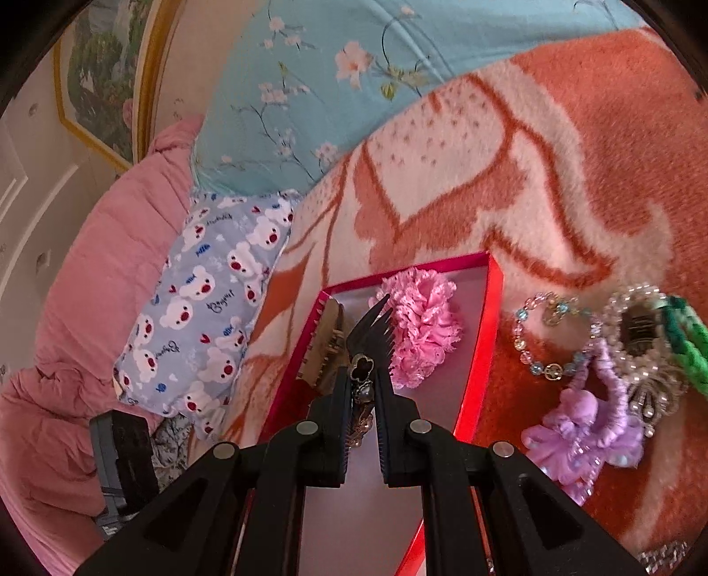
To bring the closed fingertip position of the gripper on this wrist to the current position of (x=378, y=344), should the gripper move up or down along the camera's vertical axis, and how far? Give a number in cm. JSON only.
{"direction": "up", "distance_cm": 1.8}

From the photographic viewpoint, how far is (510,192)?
200mm

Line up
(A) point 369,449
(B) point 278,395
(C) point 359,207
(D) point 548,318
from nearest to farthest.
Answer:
(D) point 548,318, (A) point 369,449, (B) point 278,395, (C) point 359,207

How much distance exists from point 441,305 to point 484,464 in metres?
0.124

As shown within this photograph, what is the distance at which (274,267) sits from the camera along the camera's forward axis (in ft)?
1.847

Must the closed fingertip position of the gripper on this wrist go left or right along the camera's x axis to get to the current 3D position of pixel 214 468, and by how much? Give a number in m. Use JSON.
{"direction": "left", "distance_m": 0.040}

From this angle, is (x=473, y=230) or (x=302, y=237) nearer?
(x=473, y=230)

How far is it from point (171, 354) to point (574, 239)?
58.6 cm

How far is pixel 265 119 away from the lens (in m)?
0.384

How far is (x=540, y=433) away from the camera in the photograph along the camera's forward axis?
0.104m

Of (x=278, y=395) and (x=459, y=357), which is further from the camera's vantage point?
(x=278, y=395)

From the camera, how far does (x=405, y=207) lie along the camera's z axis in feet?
0.979

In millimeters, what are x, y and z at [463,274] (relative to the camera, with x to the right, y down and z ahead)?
(76, -21, 188)

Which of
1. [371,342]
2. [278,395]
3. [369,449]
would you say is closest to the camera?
[371,342]

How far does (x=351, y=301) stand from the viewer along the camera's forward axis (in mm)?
290

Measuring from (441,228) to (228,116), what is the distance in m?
0.467

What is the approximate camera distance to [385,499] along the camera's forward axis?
15.2cm

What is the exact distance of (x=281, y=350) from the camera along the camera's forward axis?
0.391 metres

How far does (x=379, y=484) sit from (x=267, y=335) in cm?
34.9

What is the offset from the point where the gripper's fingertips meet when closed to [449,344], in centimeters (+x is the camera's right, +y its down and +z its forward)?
(5.6, -1.1, 3.5)

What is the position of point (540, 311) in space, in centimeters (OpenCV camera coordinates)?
(12.2, 0.5, 15.4)

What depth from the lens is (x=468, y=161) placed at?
0.798 ft

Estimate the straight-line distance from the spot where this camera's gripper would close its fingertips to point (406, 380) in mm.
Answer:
58

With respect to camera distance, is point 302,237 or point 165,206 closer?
point 302,237

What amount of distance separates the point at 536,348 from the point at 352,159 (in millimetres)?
367

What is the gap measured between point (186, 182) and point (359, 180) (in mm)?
533

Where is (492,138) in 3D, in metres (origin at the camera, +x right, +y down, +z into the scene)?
(0.139, -0.171, 0.221)
